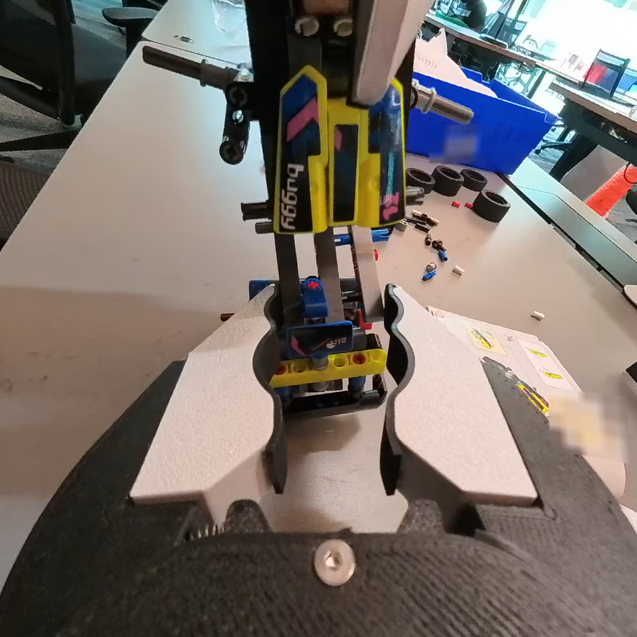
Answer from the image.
closer to camera: pixel (109, 381) or pixel (154, 400)? -> Pixel (154, 400)
Say which is nearer to the lens: pixel (190, 323) or pixel (271, 93). -> Pixel (271, 93)
Not the pixel distance, the real one: how far is pixel (529, 442) from pixel (632, 374)? Round it. -> 0.31 meters
Out of pixel (447, 207) and pixel (529, 442), which one is the farther away? -> Pixel (447, 207)
the depth at pixel (632, 374)? Round it. -> 0.28 meters
need distance pixel (271, 93) to pixel (447, 207)
Round it. -> 0.40 meters
